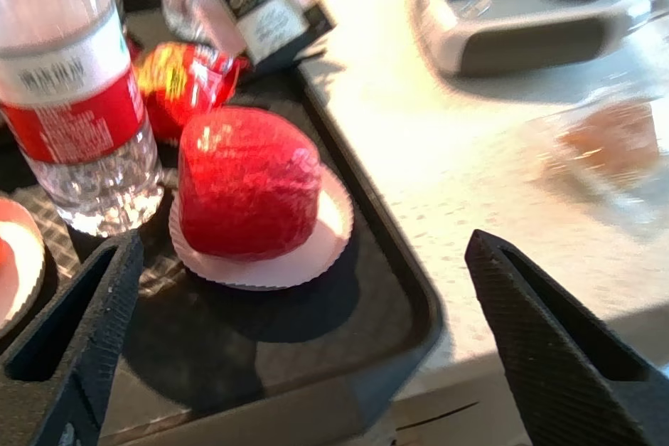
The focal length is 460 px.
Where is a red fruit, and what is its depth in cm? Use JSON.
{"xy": [249, 161], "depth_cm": 21.4}
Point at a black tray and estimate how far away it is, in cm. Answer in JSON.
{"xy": [262, 372], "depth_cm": 23.0}
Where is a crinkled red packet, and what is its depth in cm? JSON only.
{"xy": [186, 73], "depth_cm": 29.5}
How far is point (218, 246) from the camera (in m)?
0.23
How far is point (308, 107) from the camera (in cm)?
33.9
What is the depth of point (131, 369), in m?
0.23
